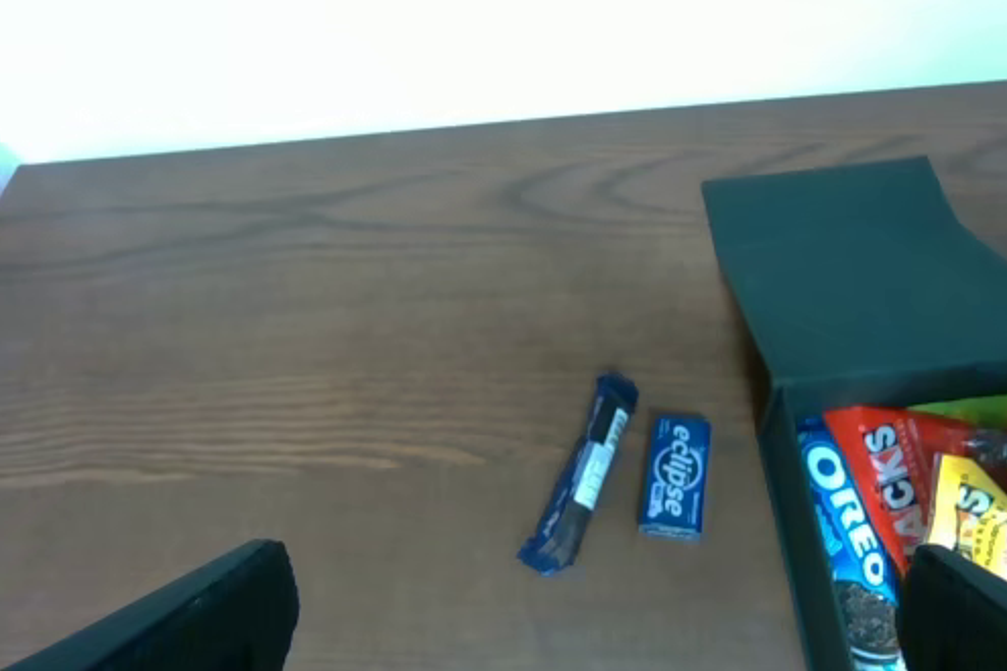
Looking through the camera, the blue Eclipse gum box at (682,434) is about 0.45 m away.
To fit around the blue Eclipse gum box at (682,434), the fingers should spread 0.04 m.
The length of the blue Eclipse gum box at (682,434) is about 0.08 m.
